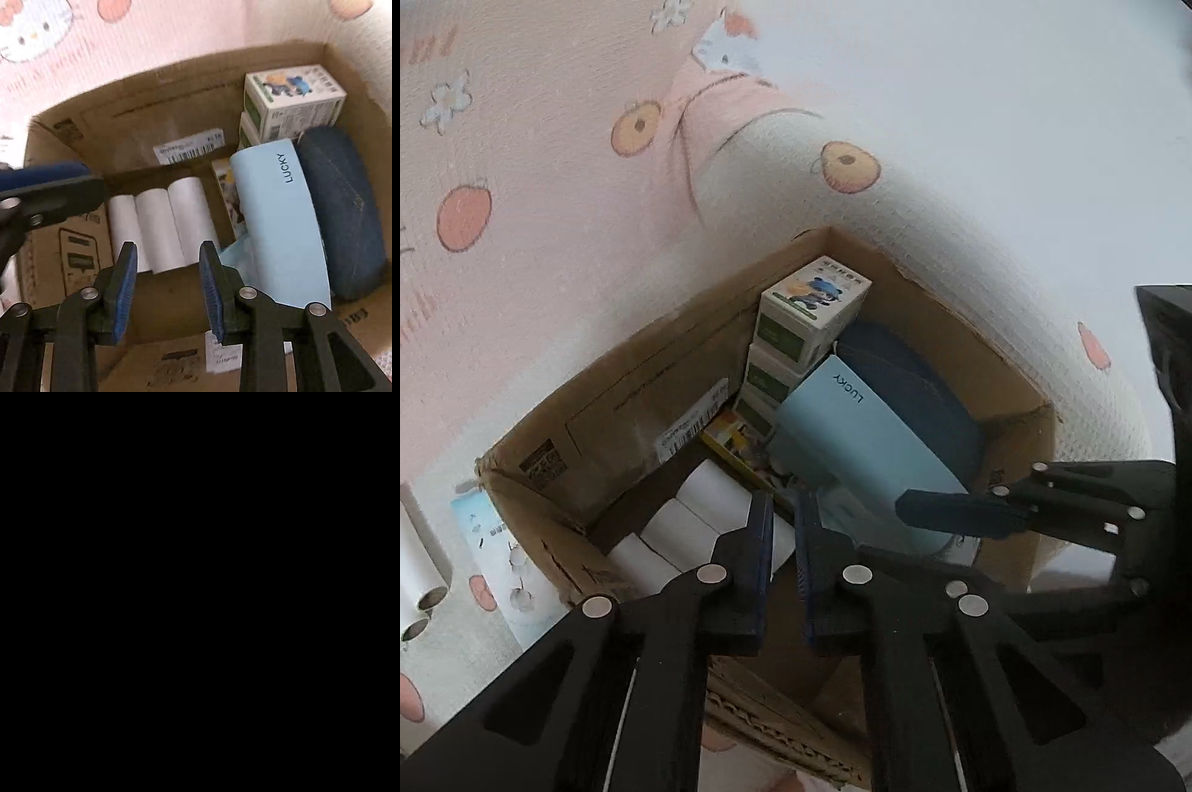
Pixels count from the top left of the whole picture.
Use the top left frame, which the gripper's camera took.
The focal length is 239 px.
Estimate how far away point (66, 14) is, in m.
0.331
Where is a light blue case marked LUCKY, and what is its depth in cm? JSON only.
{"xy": [278, 218], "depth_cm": 18.3}
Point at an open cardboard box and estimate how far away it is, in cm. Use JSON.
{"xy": [58, 140], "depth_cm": 21.7}
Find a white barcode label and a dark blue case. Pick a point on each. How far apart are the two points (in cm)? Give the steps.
White barcode label: at (189, 150), depth ≈ 27.8 cm
Dark blue case: at (344, 202), depth ≈ 16.7 cm
Gap in the image plane ≈ 14.1 cm
Depth gap = 27.8 − 16.7 = 11.1 cm
Straight-line distance = √(gap in the image plane² + depth gap²) = √(14.1² + 11.1²) = 17.9 cm
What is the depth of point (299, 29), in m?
0.222
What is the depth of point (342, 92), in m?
0.169
